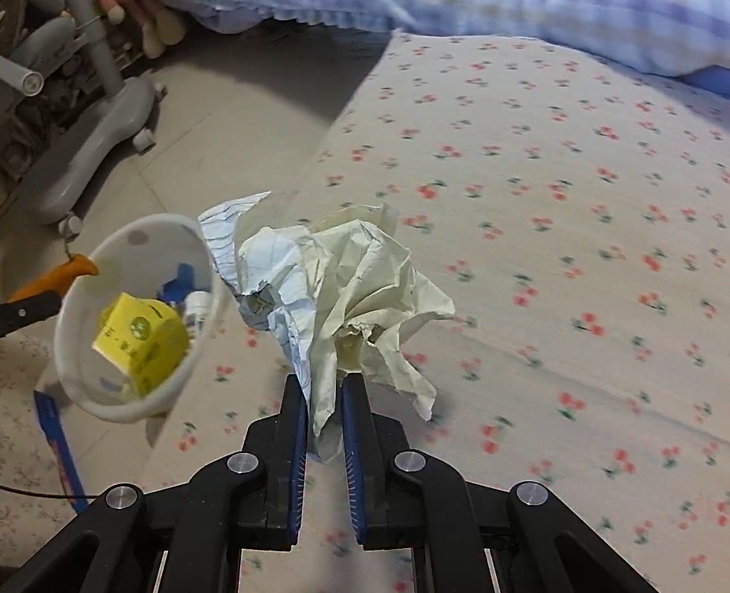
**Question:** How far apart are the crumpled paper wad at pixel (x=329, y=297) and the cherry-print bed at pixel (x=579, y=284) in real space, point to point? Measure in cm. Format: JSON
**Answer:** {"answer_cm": 15.3}

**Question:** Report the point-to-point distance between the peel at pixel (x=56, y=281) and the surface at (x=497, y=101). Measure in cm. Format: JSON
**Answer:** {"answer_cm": 36.3}

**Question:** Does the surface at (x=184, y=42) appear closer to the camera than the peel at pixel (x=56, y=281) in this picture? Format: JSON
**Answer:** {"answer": false}

